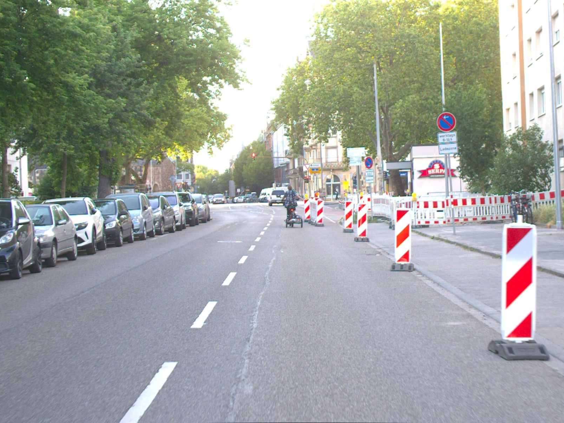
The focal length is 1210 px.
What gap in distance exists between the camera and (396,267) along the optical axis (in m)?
24.4

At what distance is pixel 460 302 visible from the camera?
16.6m

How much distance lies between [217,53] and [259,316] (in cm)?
4793

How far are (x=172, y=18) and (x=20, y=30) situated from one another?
24016 millimetres

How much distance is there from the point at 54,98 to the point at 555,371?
3143 cm

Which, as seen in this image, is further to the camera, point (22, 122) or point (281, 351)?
point (22, 122)

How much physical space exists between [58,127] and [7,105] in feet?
15.5

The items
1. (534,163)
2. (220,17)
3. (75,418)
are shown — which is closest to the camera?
(75,418)

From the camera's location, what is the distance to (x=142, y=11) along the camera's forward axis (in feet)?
197

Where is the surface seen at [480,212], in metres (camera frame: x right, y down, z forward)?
(7.50, 0.05, 45.50)

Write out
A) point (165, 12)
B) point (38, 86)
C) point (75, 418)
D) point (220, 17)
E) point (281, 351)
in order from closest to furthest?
1. point (75, 418)
2. point (281, 351)
3. point (38, 86)
4. point (165, 12)
5. point (220, 17)

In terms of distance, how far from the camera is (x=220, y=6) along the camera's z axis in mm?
66111

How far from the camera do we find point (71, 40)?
38719 mm

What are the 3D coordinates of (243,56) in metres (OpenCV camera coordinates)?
(-2.00, -7.95, 62.16)

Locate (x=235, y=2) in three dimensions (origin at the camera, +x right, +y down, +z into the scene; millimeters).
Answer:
(-2535, -11307, 65928)

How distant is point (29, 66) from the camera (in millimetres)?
38477

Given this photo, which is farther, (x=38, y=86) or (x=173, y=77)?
(x=173, y=77)

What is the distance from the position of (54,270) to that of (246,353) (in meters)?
14.2

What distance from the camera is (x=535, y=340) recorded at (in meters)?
10.9

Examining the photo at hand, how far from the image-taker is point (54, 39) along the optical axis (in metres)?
39.1

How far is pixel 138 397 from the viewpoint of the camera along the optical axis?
9.11m

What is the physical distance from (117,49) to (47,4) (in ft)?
13.1
